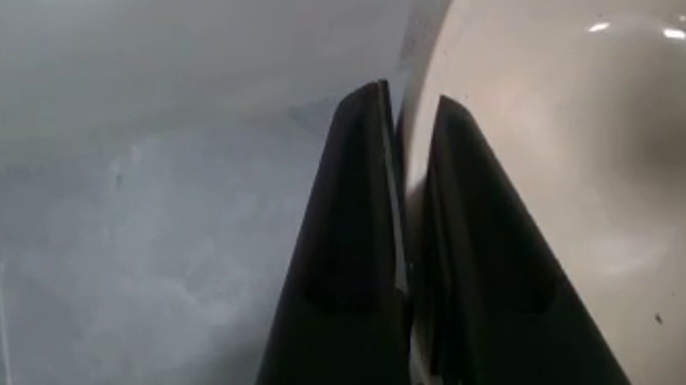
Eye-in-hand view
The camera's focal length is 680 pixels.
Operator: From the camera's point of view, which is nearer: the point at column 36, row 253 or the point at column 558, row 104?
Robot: the point at column 558, row 104
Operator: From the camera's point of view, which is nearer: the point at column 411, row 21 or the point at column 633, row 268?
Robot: the point at column 633, row 268
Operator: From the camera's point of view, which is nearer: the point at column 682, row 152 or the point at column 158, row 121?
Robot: the point at column 682, row 152
